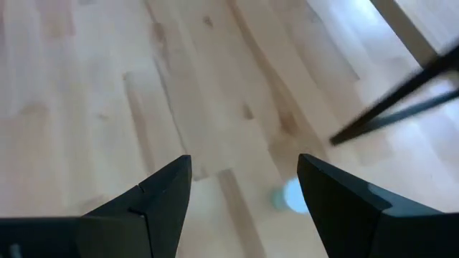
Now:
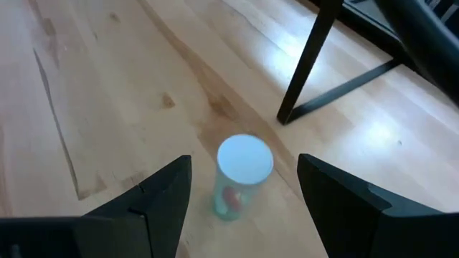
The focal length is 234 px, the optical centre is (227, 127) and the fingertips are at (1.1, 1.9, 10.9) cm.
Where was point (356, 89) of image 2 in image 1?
[409, 117]
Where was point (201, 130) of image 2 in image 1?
[270, 143]
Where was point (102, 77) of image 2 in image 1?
[202, 86]
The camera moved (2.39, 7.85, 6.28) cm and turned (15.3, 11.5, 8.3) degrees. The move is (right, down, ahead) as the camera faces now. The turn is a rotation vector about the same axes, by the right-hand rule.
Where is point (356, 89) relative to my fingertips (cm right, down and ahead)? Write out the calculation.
In image 1: (409, 117)
Lens distortion: small
Corrected for the turn = (409, 117) rotated by (-15.3, -11.5, -8.3) degrees = (346, 157)
Shift in y = 157 − 89 = 68 px
Pixels from centre = 157 − 127 = 30 px
Depth = (focal length × move down − pixels from centre × move ahead) ÷ shift = (234 × 7.85 − 30 × 6.28) ÷ 68 = (1836.9 − 188.4) ÷ 68 = 1648.5 ÷ 68 = 24.2 cm
Right of the camera = (x − centre x) × depth ÷ focal length = (356 − 227) × 24.2 ÷ 234 = 13.3 cm
Down from the camera = (y − centre y) × depth ÷ focal length = (89 − 127) × 24.2 ÷ 234 = -3.9 cm
Offset = (right, down, depth) − fingertips = (13.3, -3.9, 24.2) − (1.1, 1.9, 10.9) = (12.2, -5.8, 13.3) cm
Would closing now pinch that exact spot? no
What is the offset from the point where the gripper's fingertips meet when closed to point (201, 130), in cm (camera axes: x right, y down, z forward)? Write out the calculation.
In image 1: (270, 143)
Lens distortion: small
Corrected for the turn = (270, 143) rotated by (-15.3, -11.5, -8.3) degrees = (230, 204)
Shift in y = 204 − 130 = 74 px
Pixels from centre = 204 − 127 = 77 px
Depth = (focal length × move down − pixels from centre × move ahead) ÷ shift = (234 × 7.85 − 77 × 6.28) ÷ 74 = (1836.9 − 483.56) ÷ 74 = 1353.34 ÷ 74 = 18.3 cm
Right of the camera = (x − centre x) × depth ÷ focal length = (201 − 227) × 18.3 ÷ 234 = -2.0 cm
Down from the camera = (y − centre y) × depth ÷ focal length = (130 − 127) × 18.3 ÷ 234 = 0.2 cm
Offset = (right, down, depth) − fingertips = (-2.0, 0.2, 18.3) − (1.1, 1.9, 10.9) = (-3.1, -1.7, 7.4) cm
Would closing now pinch that exact spot? no
